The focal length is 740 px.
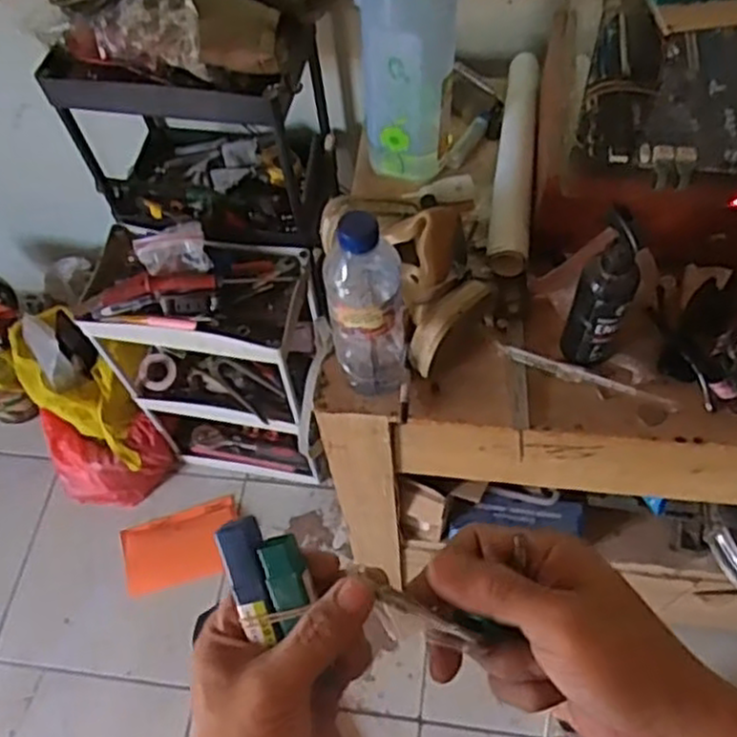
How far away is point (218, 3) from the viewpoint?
2.700ft

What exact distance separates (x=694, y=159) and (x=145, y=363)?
92.8 cm

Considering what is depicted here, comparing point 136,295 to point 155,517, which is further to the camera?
point 155,517

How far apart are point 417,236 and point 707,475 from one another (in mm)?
402

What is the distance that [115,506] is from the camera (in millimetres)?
1455

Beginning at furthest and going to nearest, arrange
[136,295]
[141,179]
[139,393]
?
1. [139,393]
2. [141,179]
3. [136,295]

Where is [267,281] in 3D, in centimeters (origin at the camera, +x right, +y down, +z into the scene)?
(-14.7, -12.7, 108.0)

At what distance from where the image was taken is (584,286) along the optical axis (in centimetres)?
66.7

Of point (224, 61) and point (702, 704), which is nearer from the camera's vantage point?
point (702, 704)

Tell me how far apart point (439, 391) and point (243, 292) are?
43.2 centimetres

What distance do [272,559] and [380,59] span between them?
563 millimetres

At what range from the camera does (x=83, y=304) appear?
3.435 ft

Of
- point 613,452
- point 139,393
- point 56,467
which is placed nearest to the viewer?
point 613,452

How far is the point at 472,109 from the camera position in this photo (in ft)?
2.988

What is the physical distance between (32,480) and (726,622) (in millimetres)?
1359

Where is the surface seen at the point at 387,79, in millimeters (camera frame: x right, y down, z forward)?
(19, -297, 760)

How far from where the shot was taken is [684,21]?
1.676 ft

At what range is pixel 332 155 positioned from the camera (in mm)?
1154

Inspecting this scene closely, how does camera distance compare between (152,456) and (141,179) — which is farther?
(152,456)

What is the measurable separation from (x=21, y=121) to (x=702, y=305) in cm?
108.9

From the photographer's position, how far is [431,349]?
693mm

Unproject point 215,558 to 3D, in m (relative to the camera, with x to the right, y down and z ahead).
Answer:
(-0.291, 0.362, 1.405)

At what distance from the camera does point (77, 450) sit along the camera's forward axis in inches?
55.79
